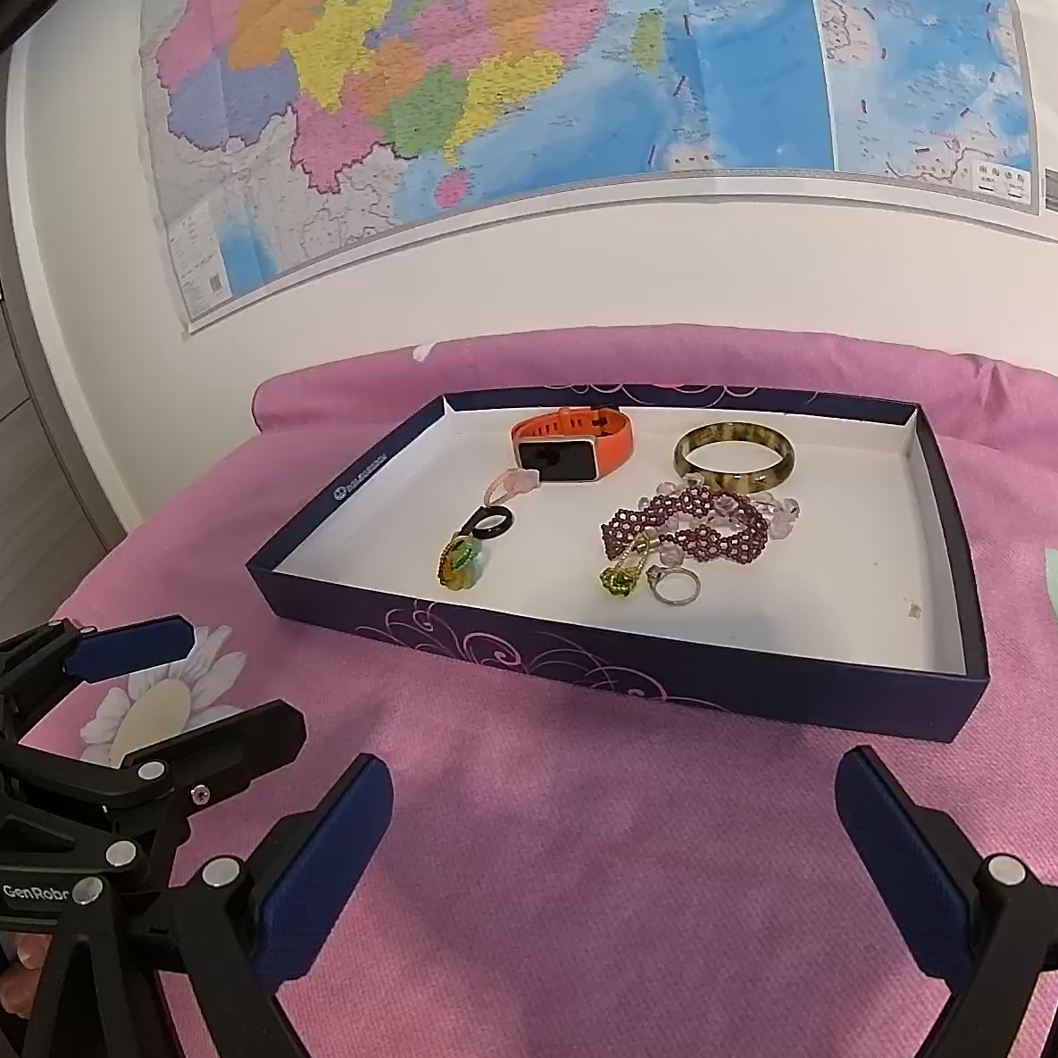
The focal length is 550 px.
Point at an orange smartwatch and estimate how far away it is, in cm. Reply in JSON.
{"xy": [570, 445], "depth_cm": 26.6}
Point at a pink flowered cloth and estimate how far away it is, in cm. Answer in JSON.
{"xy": [615, 924], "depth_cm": 12.4}
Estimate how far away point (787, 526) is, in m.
0.220
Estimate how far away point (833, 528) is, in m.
0.225
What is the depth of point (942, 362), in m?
0.278
